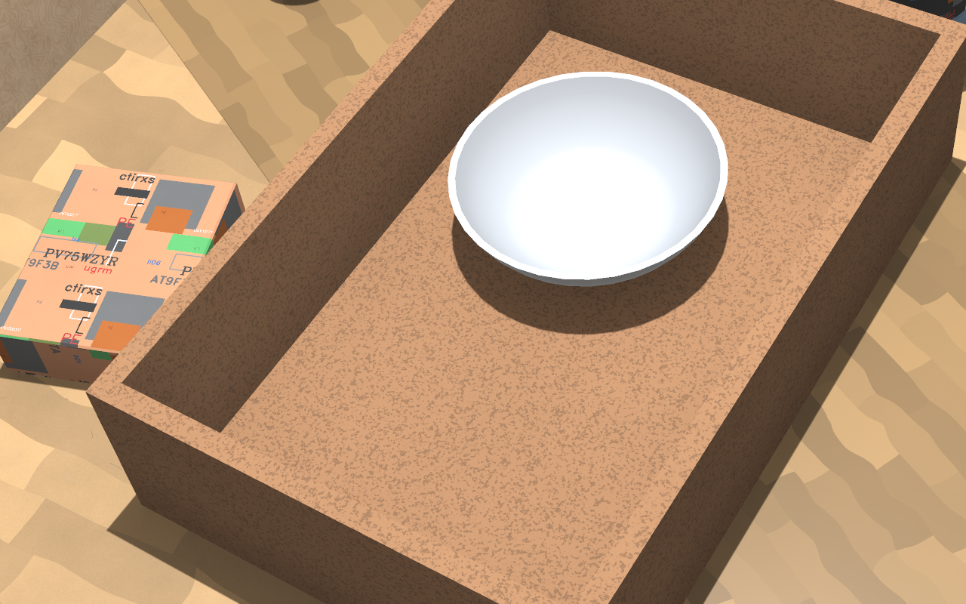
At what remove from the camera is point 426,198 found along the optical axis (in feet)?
2.425

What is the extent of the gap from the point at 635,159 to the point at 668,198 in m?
0.026

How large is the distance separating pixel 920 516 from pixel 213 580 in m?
0.259

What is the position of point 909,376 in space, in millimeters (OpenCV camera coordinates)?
(163, 28, 661)

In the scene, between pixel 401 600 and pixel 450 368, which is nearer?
pixel 401 600

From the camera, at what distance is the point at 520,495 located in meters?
0.643

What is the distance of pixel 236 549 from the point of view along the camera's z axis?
2.091 ft

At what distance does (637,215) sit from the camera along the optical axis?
715 mm

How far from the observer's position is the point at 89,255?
2.325ft

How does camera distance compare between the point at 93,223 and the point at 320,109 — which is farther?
the point at 320,109

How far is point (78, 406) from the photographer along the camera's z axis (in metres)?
0.695

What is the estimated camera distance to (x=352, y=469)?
0.658 meters

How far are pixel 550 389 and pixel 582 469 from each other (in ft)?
0.128

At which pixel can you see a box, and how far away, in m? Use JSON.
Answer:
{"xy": [108, 266], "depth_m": 0.704}

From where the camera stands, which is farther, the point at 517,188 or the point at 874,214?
the point at 517,188

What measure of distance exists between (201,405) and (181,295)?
5.1cm

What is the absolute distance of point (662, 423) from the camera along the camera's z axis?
0.656 meters

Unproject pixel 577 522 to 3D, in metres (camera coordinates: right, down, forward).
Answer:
(0.035, 0.080, 0.633)
